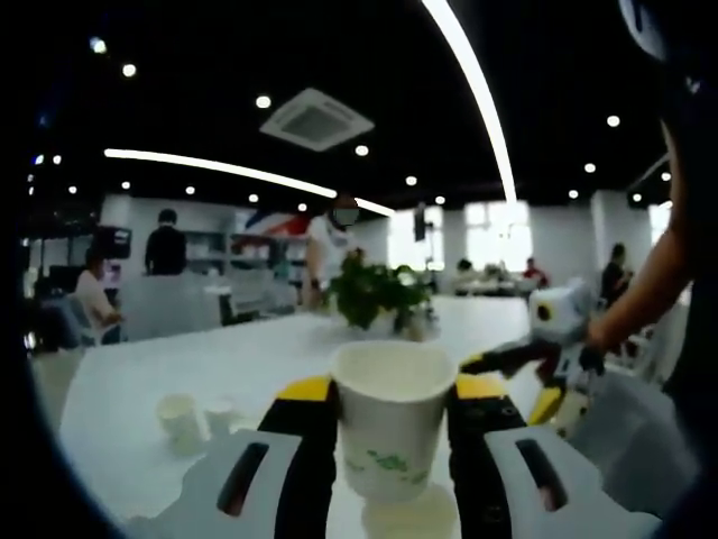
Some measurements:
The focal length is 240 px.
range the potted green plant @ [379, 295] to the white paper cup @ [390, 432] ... 2 ft
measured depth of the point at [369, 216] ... 20 ft
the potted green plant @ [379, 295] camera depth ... 3 ft
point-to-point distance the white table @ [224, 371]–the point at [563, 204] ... 19 ft
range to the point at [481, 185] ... 14 ft
